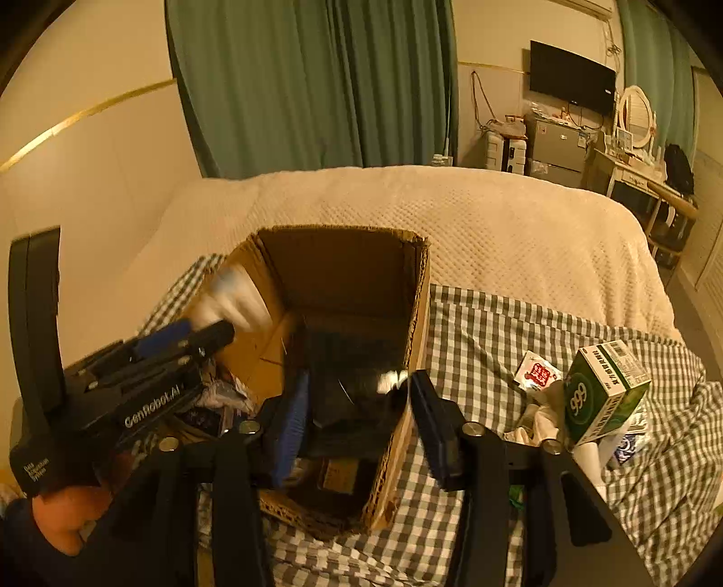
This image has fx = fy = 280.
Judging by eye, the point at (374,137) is two hundred four centimetres from the camera.
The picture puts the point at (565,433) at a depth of twenty-two centimetres.
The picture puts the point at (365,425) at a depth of eleven centimetres.
